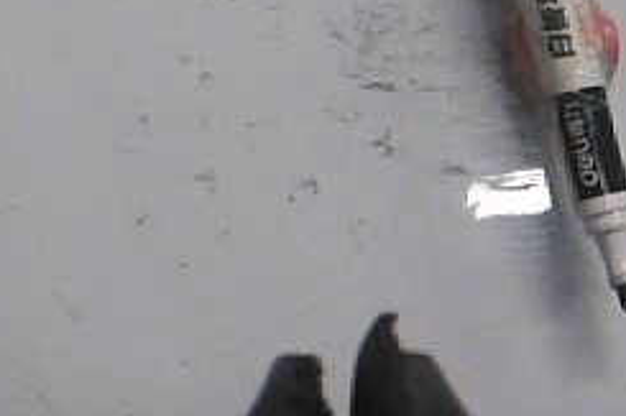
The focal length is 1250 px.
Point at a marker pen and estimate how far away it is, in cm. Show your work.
Pixel: (565, 42)
Opposite edges: (518, 71), (613, 41)
Apparent size = √((613 − 518)² + (71 − 41)²) = 100 px
Physical size ≈ 2.7 cm
Distance = focal length × physical size / apparent size = 1250 × 2.7 / 100 = 33.8 cm
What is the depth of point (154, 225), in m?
0.35
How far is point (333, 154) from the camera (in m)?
0.35
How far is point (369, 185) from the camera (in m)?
0.35
